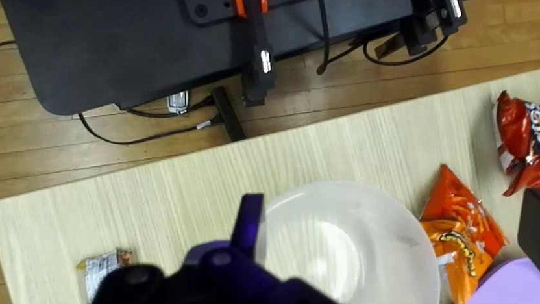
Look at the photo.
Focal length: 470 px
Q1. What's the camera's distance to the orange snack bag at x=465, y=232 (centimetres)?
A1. 46.1 cm

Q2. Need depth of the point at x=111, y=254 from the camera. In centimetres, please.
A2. 45.6 cm

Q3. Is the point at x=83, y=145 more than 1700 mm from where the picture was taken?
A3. No

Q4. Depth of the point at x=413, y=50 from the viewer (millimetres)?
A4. 558 mm

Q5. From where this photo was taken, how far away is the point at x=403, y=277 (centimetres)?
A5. 47.6 cm

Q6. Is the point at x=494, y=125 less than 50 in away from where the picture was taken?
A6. Yes

